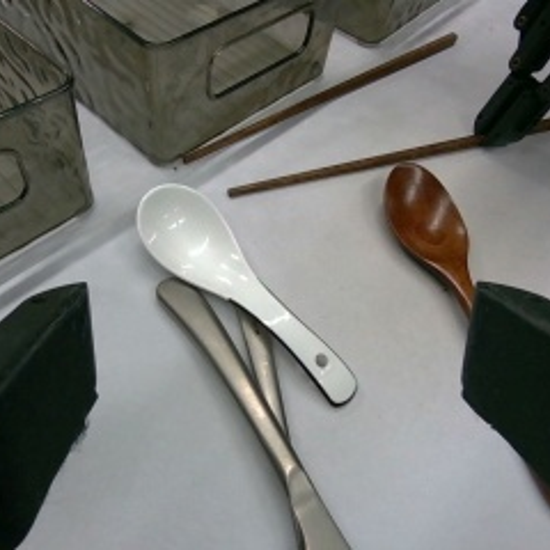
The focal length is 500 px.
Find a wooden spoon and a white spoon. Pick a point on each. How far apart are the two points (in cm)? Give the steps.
Wooden spoon: pixel (425, 216), depth ≈ 26.0 cm
White spoon: pixel (184, 232), depth ≈ 24.7 cm
Gap in the image plane ≈ 12.5 cm
Depth gap = 26.0 − 24.7 = 1.3 cm
Straight-line distance = √(gap in the image plane² + depth gap²) = √(12.5² + 1.3²) = 12.6 cm
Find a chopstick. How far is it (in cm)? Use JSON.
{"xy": [431, 49], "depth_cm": 37.8}
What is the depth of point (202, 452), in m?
0.202
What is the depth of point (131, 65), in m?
0.243
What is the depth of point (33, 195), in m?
0.229
